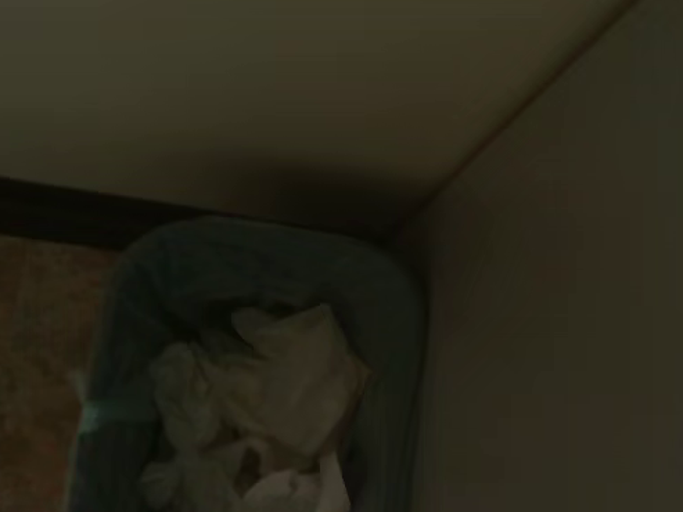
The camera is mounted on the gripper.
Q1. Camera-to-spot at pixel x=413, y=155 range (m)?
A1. From the viewpoint of this photo, the spot at pixel x=413, y=155 is 0.725 meters away.

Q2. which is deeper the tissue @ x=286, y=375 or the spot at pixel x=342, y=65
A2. Of the pair the tissue @ x=286, y=375 and the spot at pixel x=342, y=65, the one farther out is the tissue @ x=286, y=375.

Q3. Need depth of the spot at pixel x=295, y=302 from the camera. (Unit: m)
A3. From the viewpoint of this photo, the spot at pixel x=295, y=302 is 0.885 meters away.

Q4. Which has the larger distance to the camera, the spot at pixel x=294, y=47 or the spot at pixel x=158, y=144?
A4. Between the spot at pixel x=158, y=144 and the spot at pixel x=294, y=47, the one that lies farther from the camera is the spot at pixel x=158, y=144.

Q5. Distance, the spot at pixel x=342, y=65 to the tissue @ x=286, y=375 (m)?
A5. The actual distance between the spot at pixel x=342, y=65 and the tissue @ x=286, y=375 is close to 0.418 meters.

